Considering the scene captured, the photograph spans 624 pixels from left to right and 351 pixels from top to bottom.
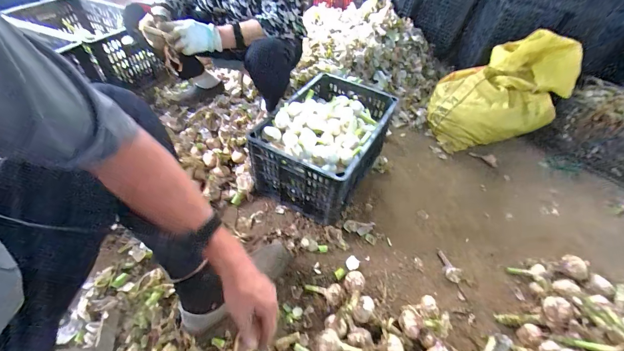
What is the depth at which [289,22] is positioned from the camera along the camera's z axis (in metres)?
0.790

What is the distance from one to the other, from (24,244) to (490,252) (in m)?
1.051

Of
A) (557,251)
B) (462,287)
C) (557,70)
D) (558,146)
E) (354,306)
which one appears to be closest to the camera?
(354,306)

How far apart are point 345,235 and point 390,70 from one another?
0.912m

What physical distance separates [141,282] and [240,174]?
0.392 m

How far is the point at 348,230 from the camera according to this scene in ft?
2.682

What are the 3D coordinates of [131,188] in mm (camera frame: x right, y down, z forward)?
(-237, 18, 348)

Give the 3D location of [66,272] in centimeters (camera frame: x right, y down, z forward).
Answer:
(-33.4, 13.2, 36.0)

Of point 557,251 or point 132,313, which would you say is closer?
point 132,313

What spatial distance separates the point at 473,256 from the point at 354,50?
95.2 cm

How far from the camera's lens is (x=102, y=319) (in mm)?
603

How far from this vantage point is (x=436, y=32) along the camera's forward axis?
51.15 inches

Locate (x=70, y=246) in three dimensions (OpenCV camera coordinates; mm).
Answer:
(-333, 98, 366)

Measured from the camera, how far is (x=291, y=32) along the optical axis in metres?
0.808

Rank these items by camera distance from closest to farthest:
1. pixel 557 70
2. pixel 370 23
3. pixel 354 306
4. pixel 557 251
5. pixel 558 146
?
pixel 354 306 → pixel 557 251 → pixel 557 70 → pixel 558 146 → pixel 370 23

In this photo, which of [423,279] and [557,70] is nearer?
[423,279]

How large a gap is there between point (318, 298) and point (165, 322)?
0.360 m

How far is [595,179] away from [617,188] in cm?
13.9

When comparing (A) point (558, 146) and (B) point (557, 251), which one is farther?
(A) point (558, 146)

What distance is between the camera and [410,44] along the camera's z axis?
130.2 cm

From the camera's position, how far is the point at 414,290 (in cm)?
70.5

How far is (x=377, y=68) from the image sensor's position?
3.967 ft

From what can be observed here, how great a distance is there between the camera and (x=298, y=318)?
25.11 inches
